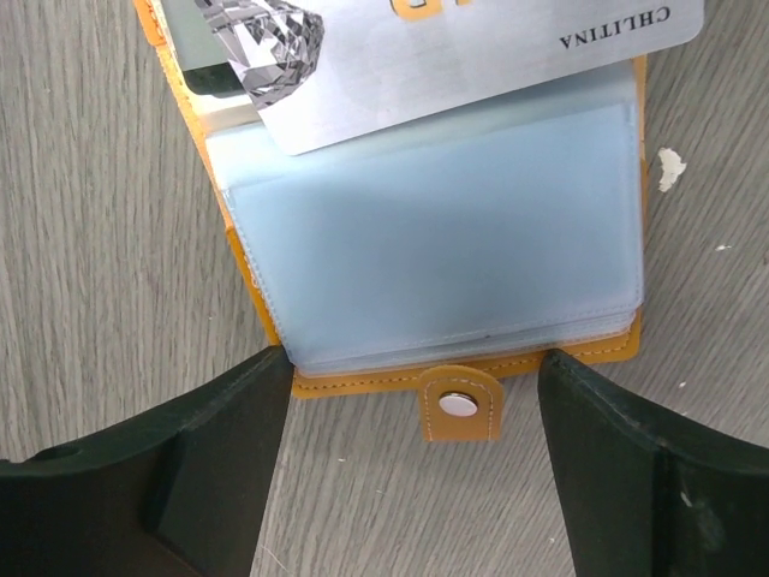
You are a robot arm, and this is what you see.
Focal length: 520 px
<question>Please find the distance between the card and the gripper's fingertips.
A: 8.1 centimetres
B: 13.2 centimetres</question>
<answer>A</answer>
